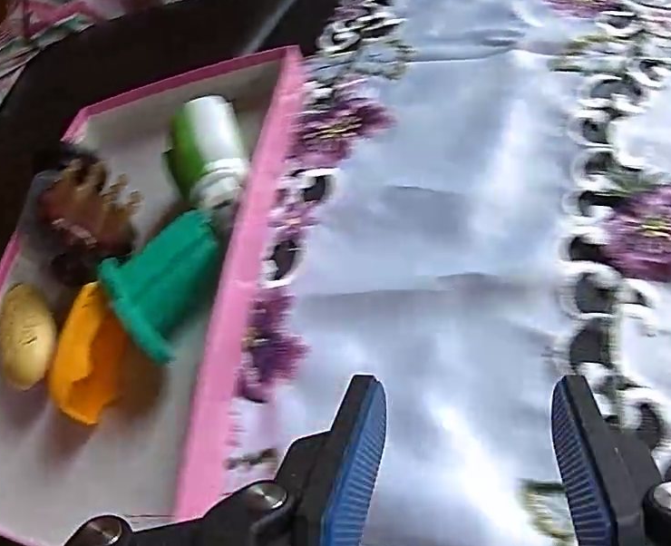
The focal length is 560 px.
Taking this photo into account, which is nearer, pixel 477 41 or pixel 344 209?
pixel 344 209

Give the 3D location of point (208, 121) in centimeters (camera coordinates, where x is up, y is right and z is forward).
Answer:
(7.5, -6.7, 27.3)

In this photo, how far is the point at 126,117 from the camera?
38.5 centimetres

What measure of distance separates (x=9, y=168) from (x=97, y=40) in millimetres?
197

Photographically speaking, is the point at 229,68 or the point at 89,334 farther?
the point at 229,68

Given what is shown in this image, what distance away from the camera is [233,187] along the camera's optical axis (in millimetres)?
261

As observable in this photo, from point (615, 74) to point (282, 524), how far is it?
0.301 metres

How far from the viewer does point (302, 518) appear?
79 millimetres

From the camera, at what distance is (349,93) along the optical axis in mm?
334

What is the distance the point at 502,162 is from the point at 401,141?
2.33 inches

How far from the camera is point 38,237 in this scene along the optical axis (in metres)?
0.308

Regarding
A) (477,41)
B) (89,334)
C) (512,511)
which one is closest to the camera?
(512,511)

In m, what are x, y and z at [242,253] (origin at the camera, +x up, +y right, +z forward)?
(0.008, -0.042, 0.249)

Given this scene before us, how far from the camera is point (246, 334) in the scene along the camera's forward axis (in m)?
0.253

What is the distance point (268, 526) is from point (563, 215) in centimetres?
20.8

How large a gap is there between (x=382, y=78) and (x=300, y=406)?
0.693ft

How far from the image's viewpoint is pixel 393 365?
0.740ft

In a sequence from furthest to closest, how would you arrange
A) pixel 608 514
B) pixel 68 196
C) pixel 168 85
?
pixel 168 85
pixel 68 196
pixel 608 514

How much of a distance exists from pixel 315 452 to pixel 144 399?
0.605 feet

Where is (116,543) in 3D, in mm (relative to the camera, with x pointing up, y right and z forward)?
(-40, -35, 73)

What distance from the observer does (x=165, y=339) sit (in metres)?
0.264

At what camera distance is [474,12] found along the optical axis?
13.67 inches

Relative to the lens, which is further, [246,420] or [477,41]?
[477,41]
